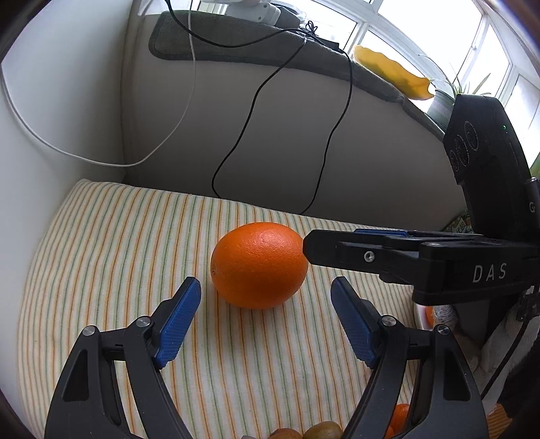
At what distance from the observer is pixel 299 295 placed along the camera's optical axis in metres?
0.178

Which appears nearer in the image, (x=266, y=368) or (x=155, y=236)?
(x=266, y=368)

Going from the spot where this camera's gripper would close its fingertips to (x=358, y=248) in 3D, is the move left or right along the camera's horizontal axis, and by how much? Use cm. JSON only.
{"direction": "right", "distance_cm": 4.0}

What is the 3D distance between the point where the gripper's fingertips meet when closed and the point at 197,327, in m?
0.065

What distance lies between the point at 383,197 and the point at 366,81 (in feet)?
1.046

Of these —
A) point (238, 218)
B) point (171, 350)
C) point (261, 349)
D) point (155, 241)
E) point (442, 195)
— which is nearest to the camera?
point (171, 350)

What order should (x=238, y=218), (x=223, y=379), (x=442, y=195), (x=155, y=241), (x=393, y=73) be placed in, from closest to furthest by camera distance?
(x=223, y=379), (x=155, y=241), (x=238, y=218), (x=393, y=73), (x=442, y=195)

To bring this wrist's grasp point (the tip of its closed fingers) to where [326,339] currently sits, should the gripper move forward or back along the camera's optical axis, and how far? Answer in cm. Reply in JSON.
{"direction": "forward", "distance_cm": 2.8}

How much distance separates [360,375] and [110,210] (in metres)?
0.289

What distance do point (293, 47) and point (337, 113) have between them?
0.138 m

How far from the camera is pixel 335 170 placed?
0.408 m

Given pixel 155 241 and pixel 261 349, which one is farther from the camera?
pixel 155 241

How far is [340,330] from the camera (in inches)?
6.58

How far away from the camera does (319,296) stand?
184 mm

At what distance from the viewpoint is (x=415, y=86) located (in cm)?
25.4

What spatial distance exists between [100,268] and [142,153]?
0.270m

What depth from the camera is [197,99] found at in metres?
0.262

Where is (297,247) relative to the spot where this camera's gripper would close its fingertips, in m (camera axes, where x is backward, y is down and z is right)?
(-0.011, -0.019, 0.022)

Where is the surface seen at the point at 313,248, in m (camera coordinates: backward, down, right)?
(-0.103, 0.012, 0.024)

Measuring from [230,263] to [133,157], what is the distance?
1.123 ft

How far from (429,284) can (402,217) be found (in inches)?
25.64

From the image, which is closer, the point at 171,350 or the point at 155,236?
the point at 171,350

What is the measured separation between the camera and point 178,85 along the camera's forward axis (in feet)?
0.786

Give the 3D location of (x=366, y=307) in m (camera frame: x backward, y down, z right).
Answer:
(-0.080, 0.037, 0.045)

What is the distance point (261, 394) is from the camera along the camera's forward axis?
0.376 ft

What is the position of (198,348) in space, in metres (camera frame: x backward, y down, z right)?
(-0.125, 0.090, -0.048)

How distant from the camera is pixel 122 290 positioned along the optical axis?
5.03 inches
